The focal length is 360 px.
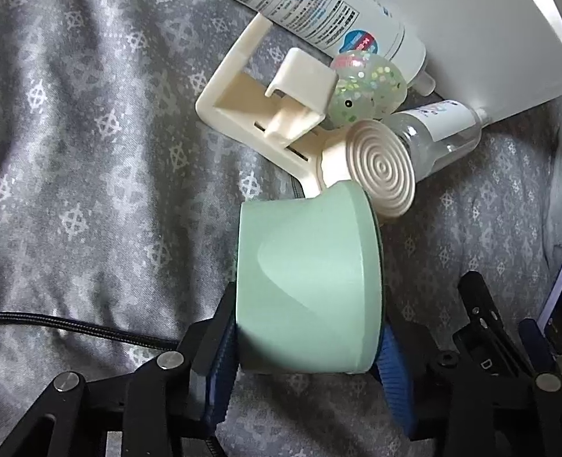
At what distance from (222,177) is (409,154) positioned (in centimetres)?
9.9

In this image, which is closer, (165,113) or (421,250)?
(165,113)

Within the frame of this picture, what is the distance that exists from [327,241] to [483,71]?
0.203m

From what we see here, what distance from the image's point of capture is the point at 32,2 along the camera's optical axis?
11.1cm

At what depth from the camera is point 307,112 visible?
0.456 ft

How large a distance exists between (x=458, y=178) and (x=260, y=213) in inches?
7.53

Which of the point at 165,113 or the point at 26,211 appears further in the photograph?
the point at 165,113

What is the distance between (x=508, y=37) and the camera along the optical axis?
170mm

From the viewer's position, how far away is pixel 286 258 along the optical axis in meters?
0.105

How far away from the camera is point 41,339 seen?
106 millimetres

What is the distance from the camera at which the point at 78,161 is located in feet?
0.405

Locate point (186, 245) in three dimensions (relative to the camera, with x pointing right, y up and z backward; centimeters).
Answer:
(-3.9, -0.7, -14.3)

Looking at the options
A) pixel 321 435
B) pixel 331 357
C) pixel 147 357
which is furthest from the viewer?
pixel 321 435

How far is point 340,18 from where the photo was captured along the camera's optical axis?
16.5cm

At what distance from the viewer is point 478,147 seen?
0.871 feet

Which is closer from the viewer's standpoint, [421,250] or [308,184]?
[308,184]

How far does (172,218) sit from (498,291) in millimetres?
252

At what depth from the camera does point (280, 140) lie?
0.152 metres

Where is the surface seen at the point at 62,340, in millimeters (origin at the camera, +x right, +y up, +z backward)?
(-81, -43, -111)

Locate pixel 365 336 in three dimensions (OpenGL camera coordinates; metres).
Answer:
(0.024, -0.031, -0.096)

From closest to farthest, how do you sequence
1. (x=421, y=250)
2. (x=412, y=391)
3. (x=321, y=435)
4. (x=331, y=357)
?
(x=412, y=391) < (x=331, y=357) < (x=321, y=435) < (x=421, y=250)

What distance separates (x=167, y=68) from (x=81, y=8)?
0.055 meters

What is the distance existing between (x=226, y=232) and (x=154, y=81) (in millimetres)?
75
